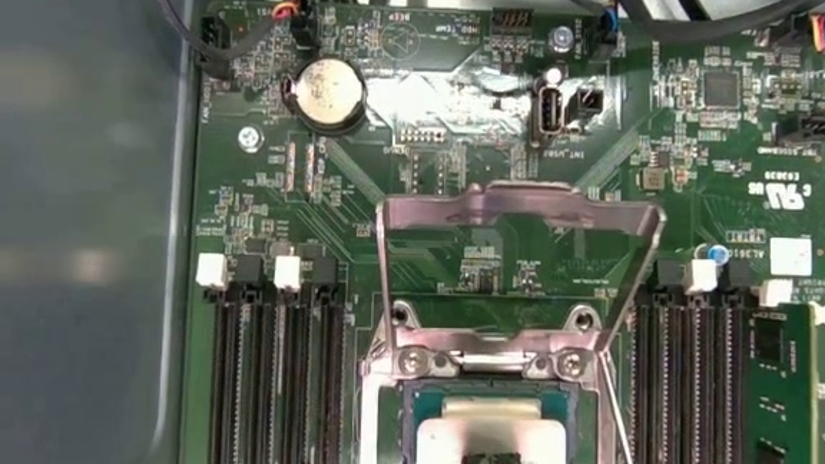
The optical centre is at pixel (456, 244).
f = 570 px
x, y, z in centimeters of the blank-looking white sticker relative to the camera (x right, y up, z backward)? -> (10.6, -0.3, -17.9)
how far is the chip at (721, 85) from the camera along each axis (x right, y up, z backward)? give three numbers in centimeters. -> (8.5, 5.1, -18.1)
